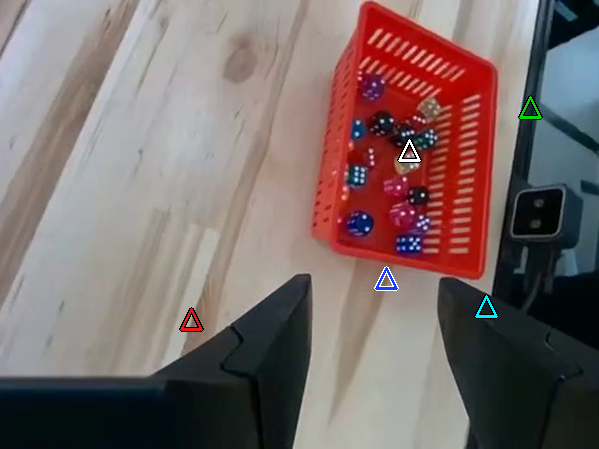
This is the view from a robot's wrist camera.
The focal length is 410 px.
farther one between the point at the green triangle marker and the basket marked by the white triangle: the point at the green triangle marker
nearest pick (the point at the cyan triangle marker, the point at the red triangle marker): the point at the cyan triangle marker
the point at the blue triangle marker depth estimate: 29 centimetres
